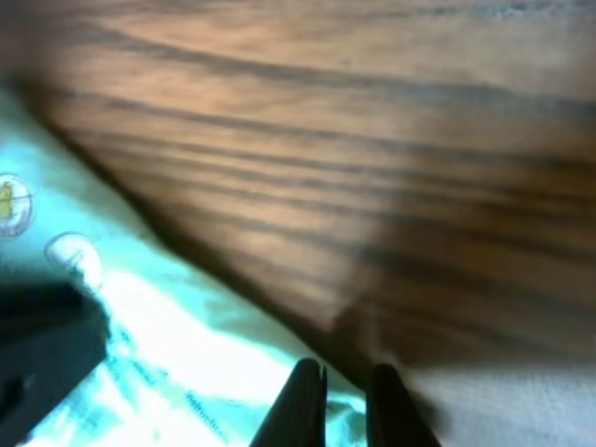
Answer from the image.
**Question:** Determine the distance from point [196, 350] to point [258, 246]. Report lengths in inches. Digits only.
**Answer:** 1.0

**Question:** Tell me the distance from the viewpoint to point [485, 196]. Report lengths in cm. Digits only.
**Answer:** 7.3

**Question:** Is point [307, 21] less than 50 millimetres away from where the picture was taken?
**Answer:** No

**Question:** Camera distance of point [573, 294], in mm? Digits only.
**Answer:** 73

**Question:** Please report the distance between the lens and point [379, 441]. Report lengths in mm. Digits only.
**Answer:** 72

